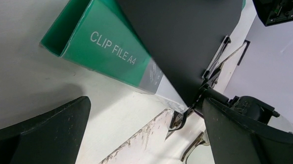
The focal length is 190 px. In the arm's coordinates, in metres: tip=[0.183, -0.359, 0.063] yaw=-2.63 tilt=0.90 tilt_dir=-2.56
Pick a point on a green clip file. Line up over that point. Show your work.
Green clip file: pixel (112, 48)
Where the gripper would land: (126, 87)
Gap right in the image: about -0.005 m
Gap up in the image: about 0.043 m
Image right, in the arm's axes = (cos(yaw), sin(yaw)) = (cos(-2.63), sin(-2.63)) = (-0.872, -0.490)
Image up, in the arm's axes = (-sin(yaw), cos(yaw)) = (0.490, -0.872)
Move = gap right * image right + gap up * image up = -0.005 * (-0.872, -0.490) + 0.043 * (0.490, -0.872) = (0.025, -0.035) m
New position = tip + move = (0.183, -0.359) + (0.025, -0.035) = (0.208, -0.394) m
Distance to move = sqrt(0.025^2 + (-0.035)^2) = 0.043 m
Already lined up (within 0.02 m)? 0.043 >= 0.02, so no
